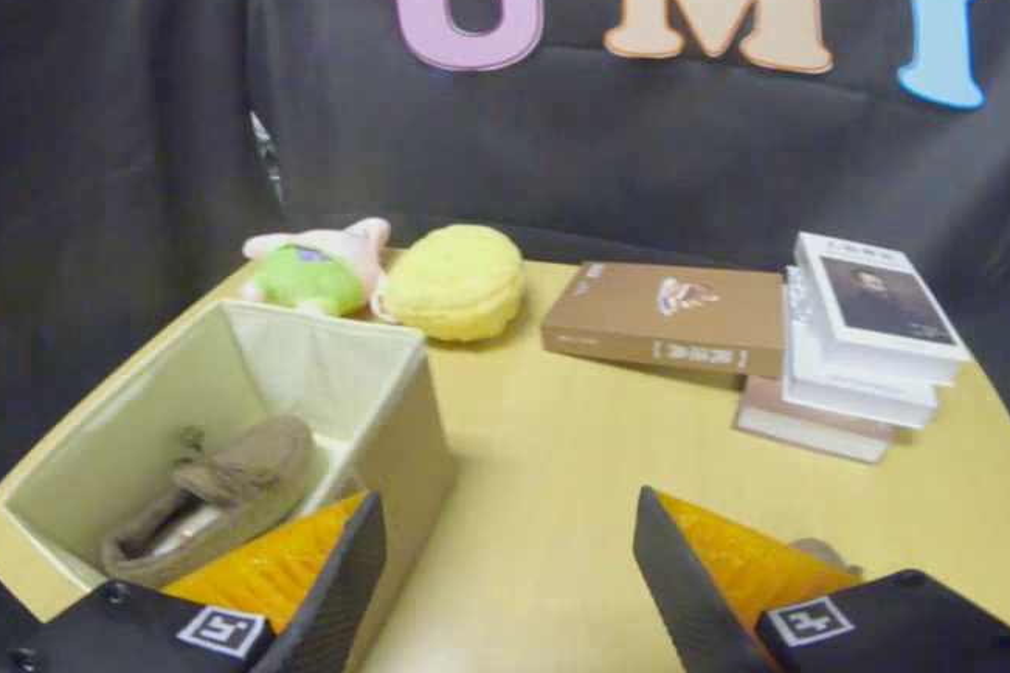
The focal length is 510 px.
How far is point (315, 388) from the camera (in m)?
0.40
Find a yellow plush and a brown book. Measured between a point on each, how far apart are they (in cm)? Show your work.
Yellow plush: pixel (450, 293), depth ~ 55.2 cm
Brown book: pixel (678, 317), depth ~ 53.9 cm
Difference across the image ~ 25.1 cm
Depth difference = 55.2 - 53.9 = 1.3 cm
Total distance = sqrt(difference across the image**2 + depth difference**2) = sqrt(25.1**2 + 1.3**2) = 25.1 cm
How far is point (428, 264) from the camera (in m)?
0.58
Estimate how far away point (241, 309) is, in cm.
37.6
